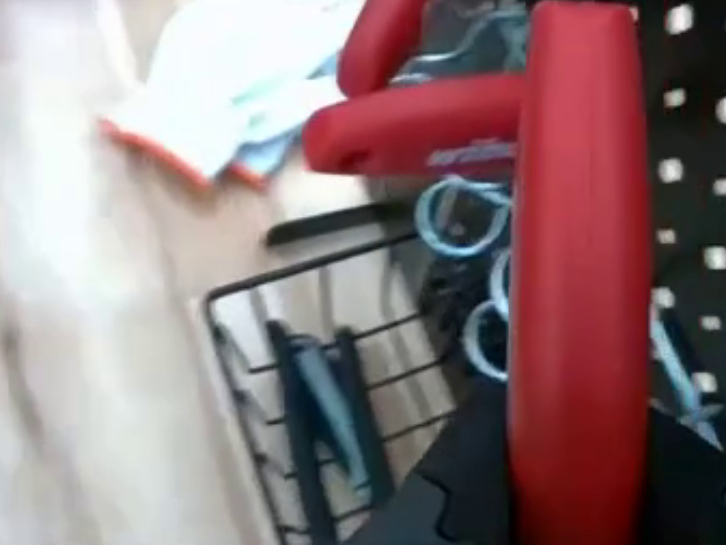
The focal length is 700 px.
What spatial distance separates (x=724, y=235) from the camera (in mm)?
154

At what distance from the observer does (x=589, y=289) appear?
0.240 ft

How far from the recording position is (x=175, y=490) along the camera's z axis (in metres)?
0.343

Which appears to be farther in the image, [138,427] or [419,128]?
[138,427]

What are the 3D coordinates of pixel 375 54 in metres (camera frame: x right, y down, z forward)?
(0.004, -0.046, 0.154)

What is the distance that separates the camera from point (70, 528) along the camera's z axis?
332mm

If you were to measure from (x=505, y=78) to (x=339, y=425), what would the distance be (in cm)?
21.3

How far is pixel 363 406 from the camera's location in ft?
1.057

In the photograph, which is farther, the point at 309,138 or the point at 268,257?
the point at 268,257

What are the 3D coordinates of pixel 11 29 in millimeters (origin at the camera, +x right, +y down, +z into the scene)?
(-188, -133, 431)

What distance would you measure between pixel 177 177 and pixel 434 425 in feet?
0.640

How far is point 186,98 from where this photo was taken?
0.410 meters

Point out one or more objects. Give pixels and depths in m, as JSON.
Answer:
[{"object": "red T-handle hex key", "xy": [578, 298], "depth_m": 0.073}]

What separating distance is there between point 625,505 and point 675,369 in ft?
0.385

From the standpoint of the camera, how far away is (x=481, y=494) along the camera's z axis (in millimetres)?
68

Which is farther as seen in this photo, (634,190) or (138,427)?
(138,427)

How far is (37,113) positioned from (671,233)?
0.355 metres

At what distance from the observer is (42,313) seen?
370mm
